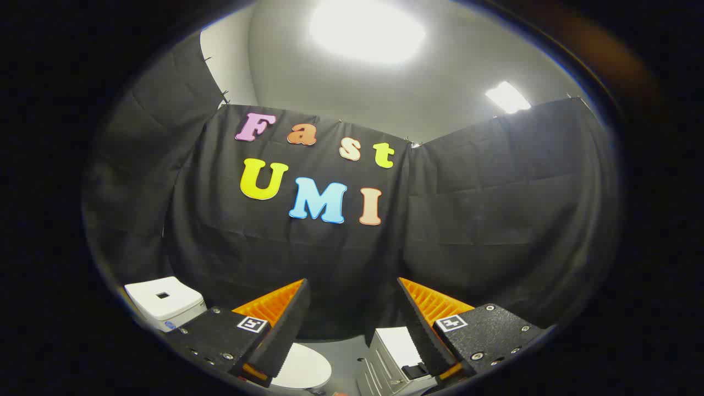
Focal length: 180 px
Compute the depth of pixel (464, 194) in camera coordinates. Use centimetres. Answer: about 90.6 cm
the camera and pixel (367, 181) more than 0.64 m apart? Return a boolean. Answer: true
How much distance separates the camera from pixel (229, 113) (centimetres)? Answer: about 111.0 cm
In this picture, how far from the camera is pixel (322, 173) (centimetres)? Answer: about 125.3 cm
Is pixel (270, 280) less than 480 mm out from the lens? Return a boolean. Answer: false
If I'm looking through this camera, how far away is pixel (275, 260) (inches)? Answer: about 37.5 in
